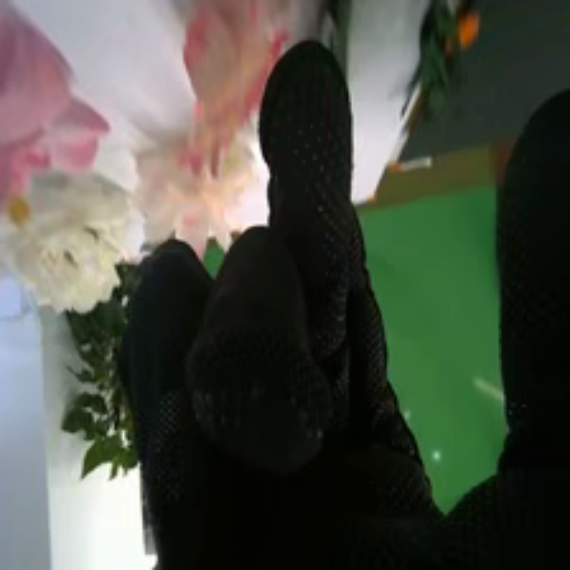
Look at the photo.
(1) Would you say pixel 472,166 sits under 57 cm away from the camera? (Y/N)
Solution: Y
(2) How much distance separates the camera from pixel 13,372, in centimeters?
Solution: 230.6 cm
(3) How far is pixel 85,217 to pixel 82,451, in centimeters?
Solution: 309.1 cm
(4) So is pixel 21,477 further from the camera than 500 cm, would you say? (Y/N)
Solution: N
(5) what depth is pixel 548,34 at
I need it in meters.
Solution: 0.125 m
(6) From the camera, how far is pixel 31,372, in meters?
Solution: 2.315 m
